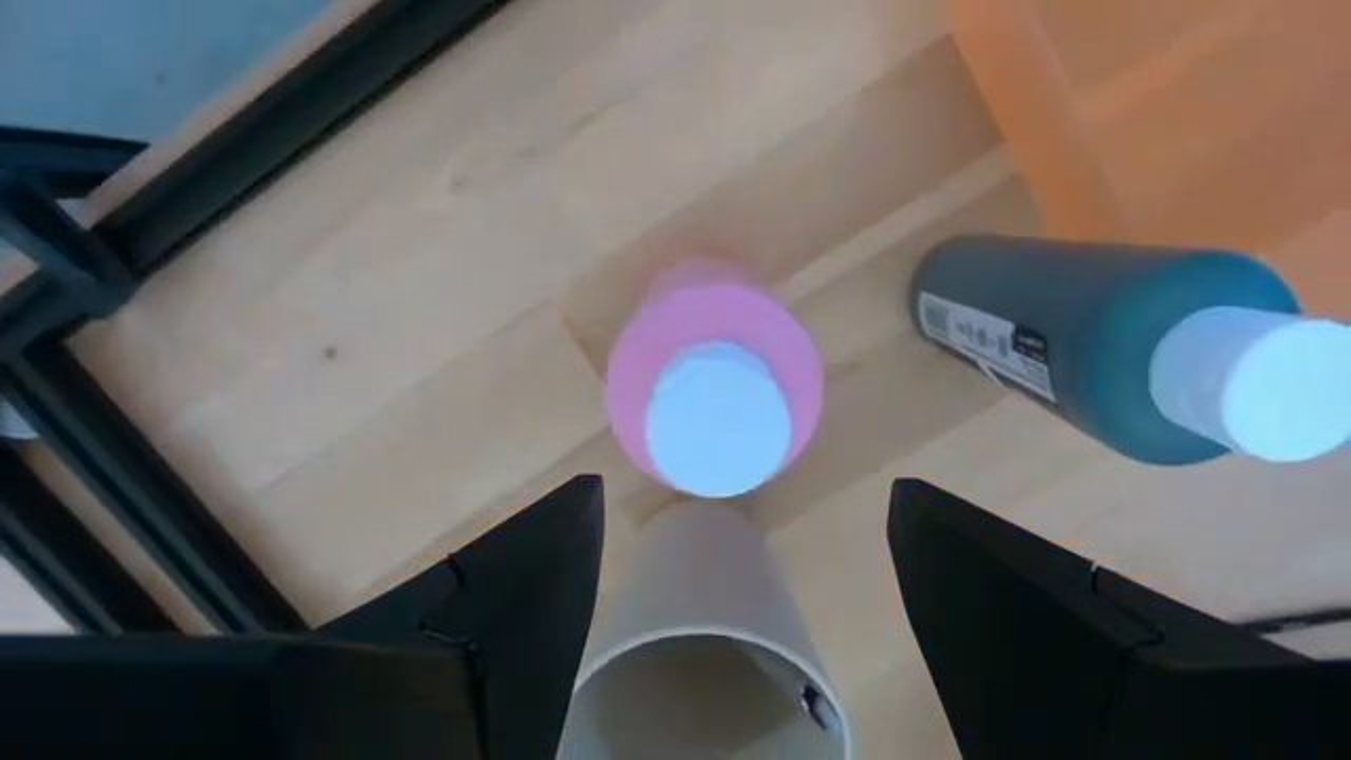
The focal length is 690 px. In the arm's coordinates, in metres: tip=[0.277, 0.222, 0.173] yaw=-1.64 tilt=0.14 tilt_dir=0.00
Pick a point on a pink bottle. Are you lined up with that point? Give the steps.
Pink bottle: pixel (714, 359)
Spot straight below the gripper: (737, 469)
Gap right in the picture ≈ -0.004 m
Gap up in the picture ≈ 0.020 m
Picture right, in the arm's axes = (cos(yaw), sin(yaw)) = (cos(-1.64), sin(-1.64)) = (-0.069, -0.998)
Picture up, in the arm's axes = (-sin(yaw), cos(yaw)) = (0.998, -0.069)
Move = gap right * picture right + gap up * picture up = -0.004 * (-0.069, -0.998) + 0.020 * (0.998, -0.069) = (0.020, 0.003) m
Target = tip + move = (0.277, 0.222) + (0.020, 0.003) = (0.297, 0.225) m
Length of the move = sqrt(0.020^2 + 0.003^2) = 0.02022 m
Lined up (within 0.02 m)? 0.02022 >= 0.02, so no
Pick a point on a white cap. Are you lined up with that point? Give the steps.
White cap: pixel (1250, 368)
Spot straight below the gripper: (737, 469)
Gap right in the picture ≈ 0.094 m
Gap up in the picture ≈ 0.019 m
Picture right, in the arm's axes = (cos(yaw), sin(yaw)) = (cos(-1.64), sin(-1.64)) = (-0.069, -0.998)
Picture up, in the arm's axes = (-sin(yaw), cos(yaw)) = (0.998, -0.069)
Move = gap right * picture right + gap up * picture up = 0.094 * (-0.069, -0.998) + 0.019 * (0.998, -0.069) = (0.012, -0.095) m
Target = tip + move = (0.277, 0.222) + (0.012, -0.095) = (0.289, 0.127) m
Length of the move = sqrt(0.012^2 + (-0.095)^2) = 0.096 m
Lined up (within 0.02 m)? 0.096 >= 0.02, so no
